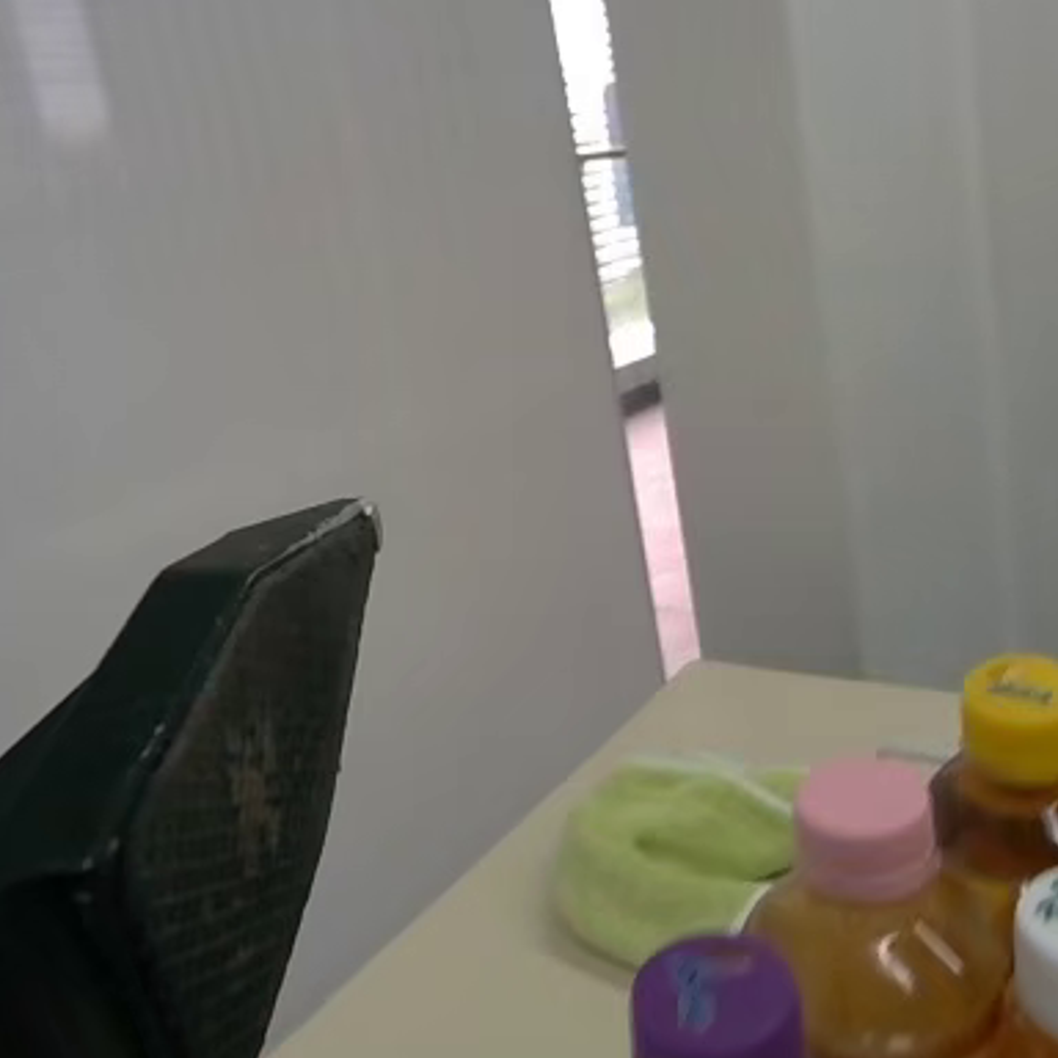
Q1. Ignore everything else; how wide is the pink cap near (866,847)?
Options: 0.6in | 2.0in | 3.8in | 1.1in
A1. 1.1in

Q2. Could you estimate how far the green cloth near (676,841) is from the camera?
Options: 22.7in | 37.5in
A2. 22.7in

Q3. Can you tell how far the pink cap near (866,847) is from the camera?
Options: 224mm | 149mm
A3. 224mm

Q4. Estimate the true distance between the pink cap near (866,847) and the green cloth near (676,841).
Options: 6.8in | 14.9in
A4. 14.9in

